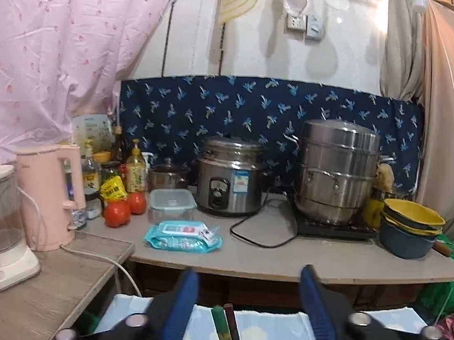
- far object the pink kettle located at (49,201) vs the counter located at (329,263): counter
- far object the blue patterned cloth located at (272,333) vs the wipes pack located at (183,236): wipes pack
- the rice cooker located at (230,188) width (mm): 221
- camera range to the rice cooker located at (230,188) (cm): 84
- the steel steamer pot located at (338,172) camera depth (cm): 74
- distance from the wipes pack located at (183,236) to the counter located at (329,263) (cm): 40
